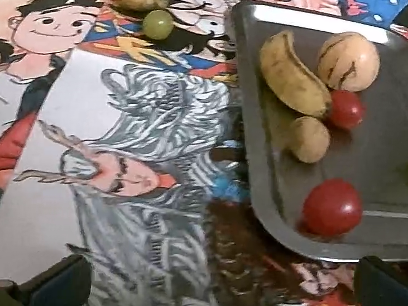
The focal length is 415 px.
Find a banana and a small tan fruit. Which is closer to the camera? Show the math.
Banana: at (290, 73), depth ≈ 29.3 cm
Small tan fruit: at (309, 139), depth ≈ 25.2 cm
Compare the depths: 25.2 < 29.3
Answer: small tan fruit
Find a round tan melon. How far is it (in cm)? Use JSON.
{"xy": [349, 62], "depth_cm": 31.2}
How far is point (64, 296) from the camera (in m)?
0.11
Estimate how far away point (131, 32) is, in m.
0.34
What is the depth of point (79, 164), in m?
0.22
